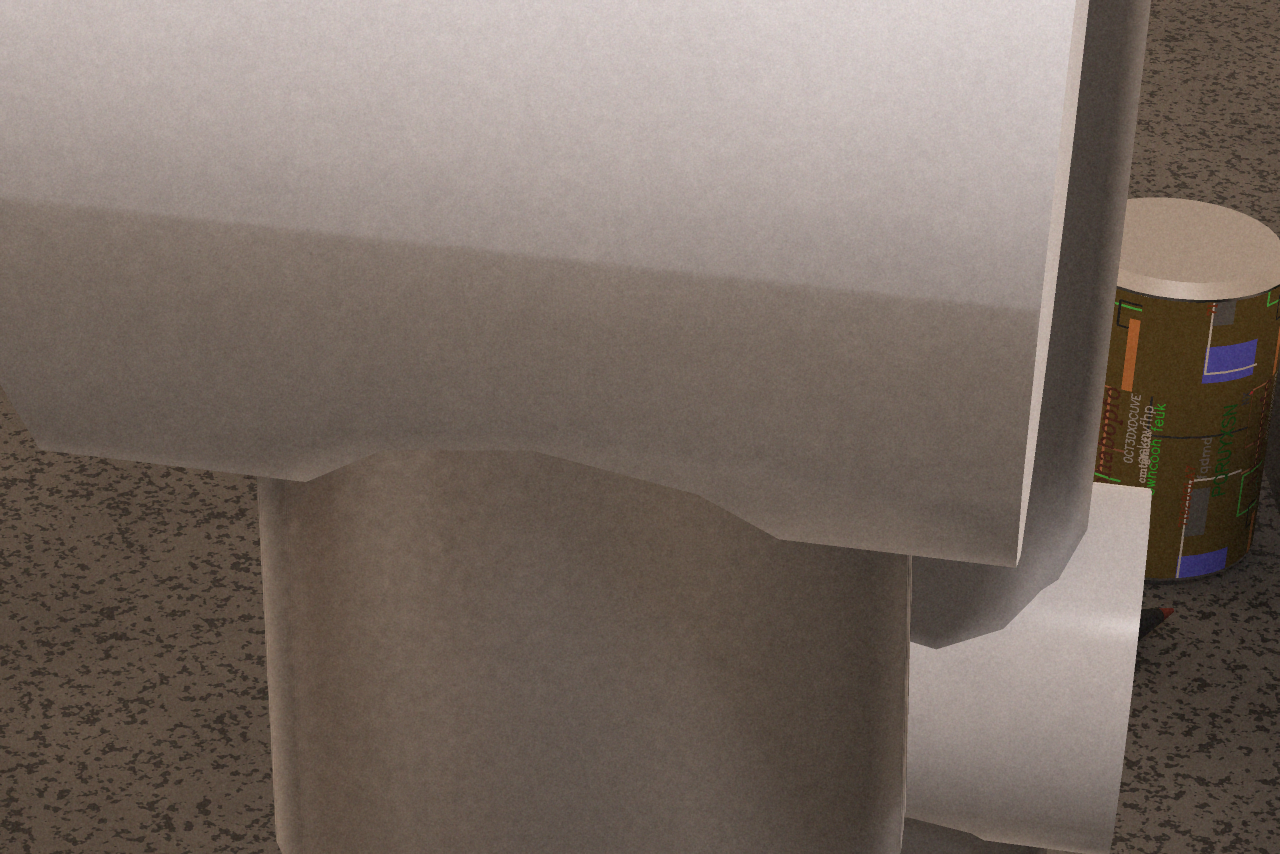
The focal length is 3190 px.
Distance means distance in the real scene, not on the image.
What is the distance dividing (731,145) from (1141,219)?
83.1cm

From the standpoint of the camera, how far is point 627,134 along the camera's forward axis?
8.87 inches

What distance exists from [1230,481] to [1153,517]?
28 mm

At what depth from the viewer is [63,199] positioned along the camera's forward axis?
9.18 inches

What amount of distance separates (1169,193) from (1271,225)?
48 mm

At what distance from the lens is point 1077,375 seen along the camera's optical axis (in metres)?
0.57

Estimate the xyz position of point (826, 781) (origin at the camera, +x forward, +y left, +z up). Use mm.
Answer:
(262, -15, -29)

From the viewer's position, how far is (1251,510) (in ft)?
3.45

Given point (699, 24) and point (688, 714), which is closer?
point (699, 24)

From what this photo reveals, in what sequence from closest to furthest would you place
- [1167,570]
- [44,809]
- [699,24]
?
1. [699,24]
2. [44,809]
3. [1167,570]

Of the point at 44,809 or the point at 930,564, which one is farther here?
the point at 44,809

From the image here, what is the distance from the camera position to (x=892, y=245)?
224 mm

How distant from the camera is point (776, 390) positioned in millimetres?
233

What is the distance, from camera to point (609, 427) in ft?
0.78

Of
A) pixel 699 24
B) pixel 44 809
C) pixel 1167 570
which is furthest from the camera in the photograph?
pixel 1167 570

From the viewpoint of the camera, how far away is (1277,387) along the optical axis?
1.11m

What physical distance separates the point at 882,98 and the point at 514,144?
0.03m

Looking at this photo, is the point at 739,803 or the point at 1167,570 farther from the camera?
the point at 1167,570

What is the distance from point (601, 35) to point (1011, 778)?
0.40 m

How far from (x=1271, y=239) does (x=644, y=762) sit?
806 mm

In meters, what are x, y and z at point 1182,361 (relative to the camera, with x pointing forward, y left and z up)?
(1.006, -0.171, 0.021)

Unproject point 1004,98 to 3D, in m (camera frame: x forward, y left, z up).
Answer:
(0.220, -0.025, 0.023)

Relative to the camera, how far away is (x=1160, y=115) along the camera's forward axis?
141.2cm
